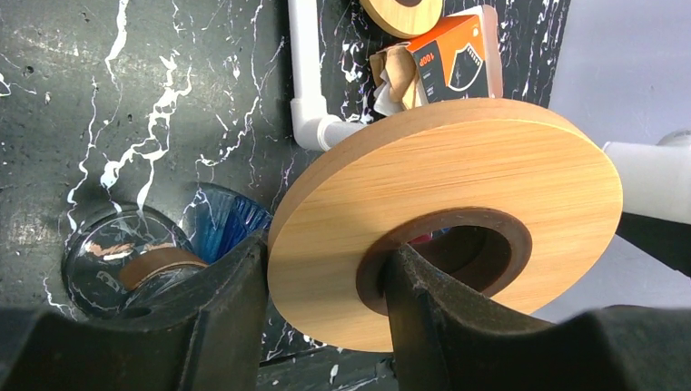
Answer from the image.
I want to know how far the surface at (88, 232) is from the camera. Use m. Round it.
around 0.28 m
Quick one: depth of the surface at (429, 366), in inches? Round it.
around 3 in
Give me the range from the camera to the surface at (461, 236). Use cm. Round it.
around 15 cm
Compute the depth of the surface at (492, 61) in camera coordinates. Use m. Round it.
around 0.51 m
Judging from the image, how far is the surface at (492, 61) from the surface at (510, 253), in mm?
around 439 mm
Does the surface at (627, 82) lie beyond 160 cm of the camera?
no
